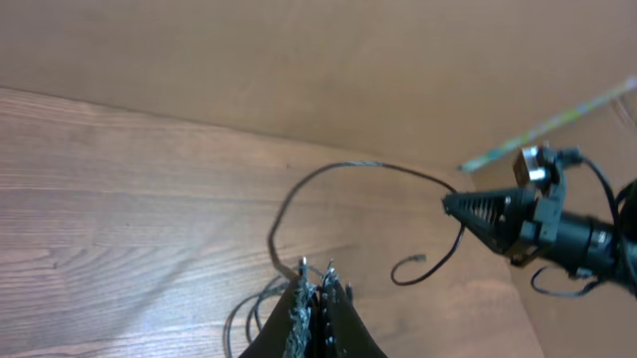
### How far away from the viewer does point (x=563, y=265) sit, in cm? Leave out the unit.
32.2

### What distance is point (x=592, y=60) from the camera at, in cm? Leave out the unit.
70.6

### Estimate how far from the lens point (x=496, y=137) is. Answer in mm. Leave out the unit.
973

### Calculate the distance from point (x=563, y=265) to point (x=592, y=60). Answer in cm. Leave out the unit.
63.1

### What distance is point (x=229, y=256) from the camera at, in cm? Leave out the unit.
56.1

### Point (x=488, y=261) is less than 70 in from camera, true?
Yes.

